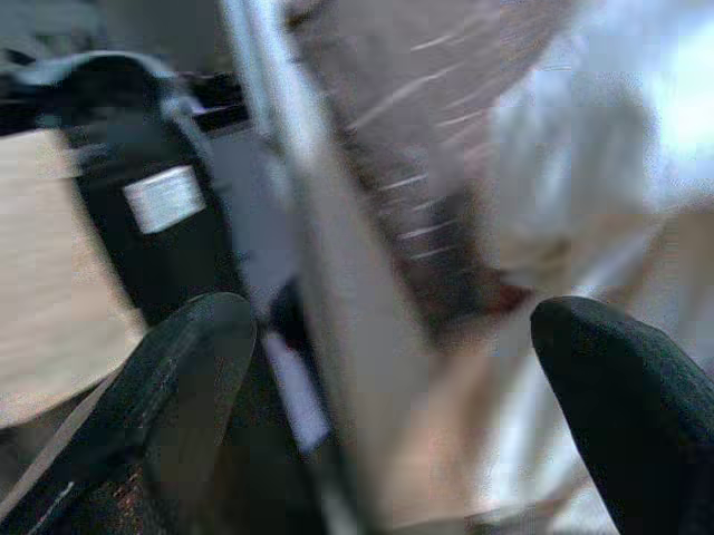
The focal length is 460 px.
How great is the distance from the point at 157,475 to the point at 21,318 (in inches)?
14.51

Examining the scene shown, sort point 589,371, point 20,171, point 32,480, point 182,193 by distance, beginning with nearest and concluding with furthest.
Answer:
point 32,480 < point 589,371 < point 20,171 < point 182,193

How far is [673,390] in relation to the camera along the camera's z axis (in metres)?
0.063

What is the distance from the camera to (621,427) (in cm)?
7.3

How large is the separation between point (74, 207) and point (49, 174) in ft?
0.102

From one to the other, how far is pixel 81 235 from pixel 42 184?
0.049 metres

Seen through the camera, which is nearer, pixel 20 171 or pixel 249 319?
pixel 249 319

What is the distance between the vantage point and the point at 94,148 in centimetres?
39.3

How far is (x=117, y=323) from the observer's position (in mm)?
407

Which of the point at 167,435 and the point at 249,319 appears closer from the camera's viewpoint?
the point at 167,435

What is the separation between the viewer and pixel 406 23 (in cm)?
29.4

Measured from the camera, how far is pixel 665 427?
0.207ft

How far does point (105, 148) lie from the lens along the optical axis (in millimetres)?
401

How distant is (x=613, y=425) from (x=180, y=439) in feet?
0.230

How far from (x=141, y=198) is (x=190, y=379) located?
0.411 meters

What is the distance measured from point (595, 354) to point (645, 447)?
17 millimetres

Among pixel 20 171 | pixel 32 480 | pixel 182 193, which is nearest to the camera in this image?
pixel 32 480

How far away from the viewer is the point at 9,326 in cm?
34.1

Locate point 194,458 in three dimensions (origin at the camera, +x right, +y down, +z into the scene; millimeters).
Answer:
(-28, 32, 75)

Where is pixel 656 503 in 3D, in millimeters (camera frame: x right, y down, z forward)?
(43, 35, 66)

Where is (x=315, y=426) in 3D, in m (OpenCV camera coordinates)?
(-0.092, 0.307, 0.878)

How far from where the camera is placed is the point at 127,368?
6.7 cm

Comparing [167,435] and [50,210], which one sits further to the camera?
[50,210]
